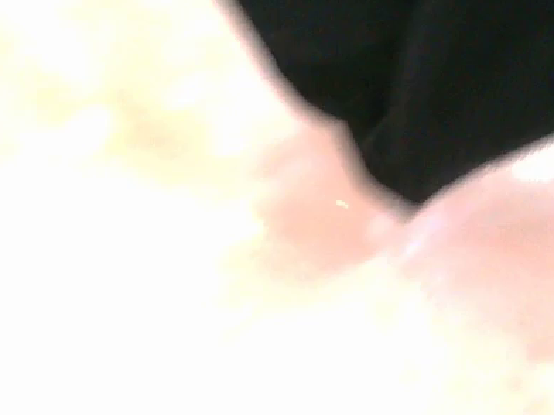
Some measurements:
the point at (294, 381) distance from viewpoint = 176 mm
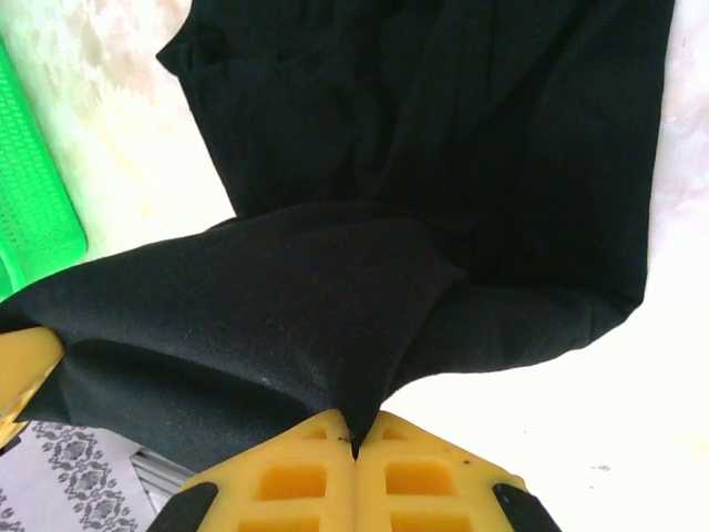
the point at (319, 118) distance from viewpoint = 263 mm
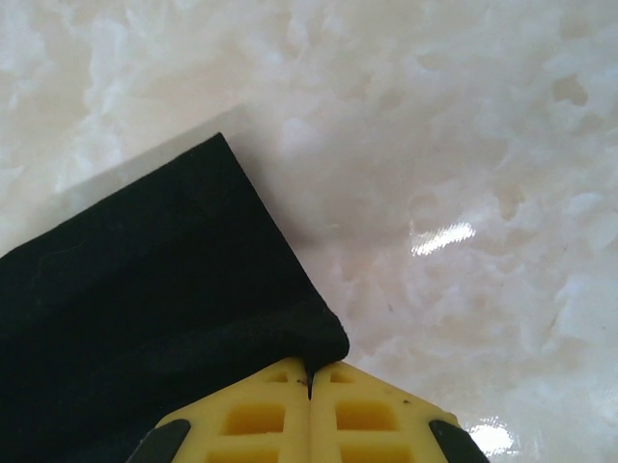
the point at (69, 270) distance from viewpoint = 181 mm
